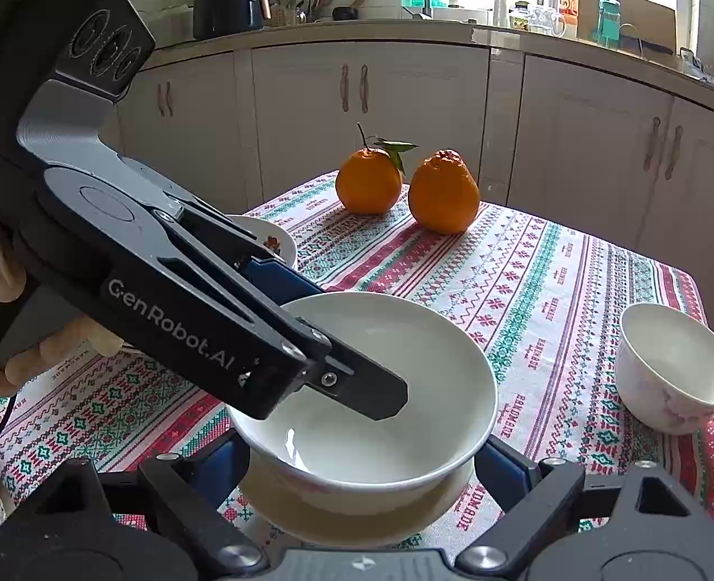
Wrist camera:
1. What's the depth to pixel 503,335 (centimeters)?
31.9 cm
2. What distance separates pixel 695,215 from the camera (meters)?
0.795 m
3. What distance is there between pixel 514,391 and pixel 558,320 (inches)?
4.2 in
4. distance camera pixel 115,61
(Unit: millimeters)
119 mm
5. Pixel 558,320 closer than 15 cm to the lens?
No
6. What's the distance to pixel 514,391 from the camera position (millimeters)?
268 mm
